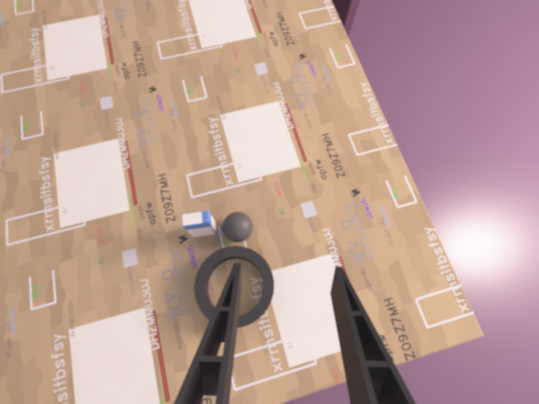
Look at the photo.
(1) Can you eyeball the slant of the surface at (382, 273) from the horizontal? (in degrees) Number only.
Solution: 0
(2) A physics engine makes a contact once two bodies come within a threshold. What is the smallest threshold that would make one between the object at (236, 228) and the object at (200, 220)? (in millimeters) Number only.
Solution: 10
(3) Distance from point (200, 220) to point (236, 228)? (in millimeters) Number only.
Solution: 50
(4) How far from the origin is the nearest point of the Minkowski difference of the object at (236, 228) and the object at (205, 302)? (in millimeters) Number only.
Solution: 5
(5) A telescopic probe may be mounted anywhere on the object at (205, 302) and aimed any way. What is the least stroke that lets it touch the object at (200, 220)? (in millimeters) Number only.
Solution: 28
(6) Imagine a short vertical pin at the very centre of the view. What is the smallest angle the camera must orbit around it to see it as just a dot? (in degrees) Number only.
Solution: 18
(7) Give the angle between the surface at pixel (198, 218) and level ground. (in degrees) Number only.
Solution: 1
